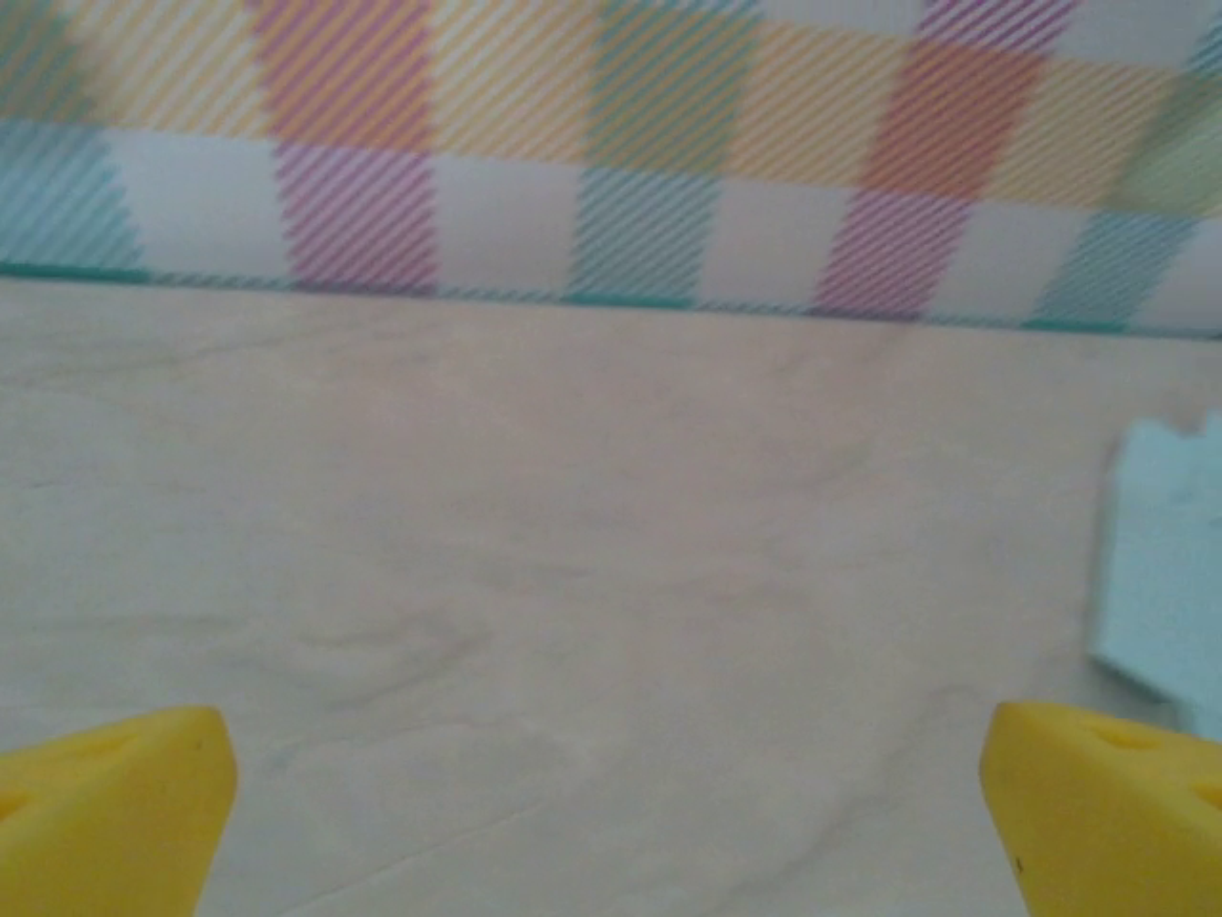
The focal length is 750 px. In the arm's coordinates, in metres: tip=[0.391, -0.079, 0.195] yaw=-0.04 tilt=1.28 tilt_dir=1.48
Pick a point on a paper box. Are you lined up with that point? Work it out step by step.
Paper box: pixel (1165, 554)
Where the gripper would land if it went straight down: below the picture
Error right in the picture ≈ 0.325 m
Error up in the picture ≈ 0.206 m
Picture right, in the arm's axes = (cos(yaw), sin(yaw)) = (cos(-0.04), sin(-0.04)) = (0.999, -0.040)
Picture up, in the arm's axes = (-sin(yaw), cos(yaw)) = (0.040, 0.999)
Move = error right · picture right + error up · picture up = 0.325 · (0.999, -0.040) + 0.206 · (0.040, 0.999) = (0.333, 0.193) m
Goal = tip + move = (0.391, -0.079) + (0.333, 0.193) = (0.724, 0.114) m
Distance to move = √(0.333² + 0.193²) = 0.385 m
Lined up (within 0.02 m)? 0.385 ≥ 0.02, so no
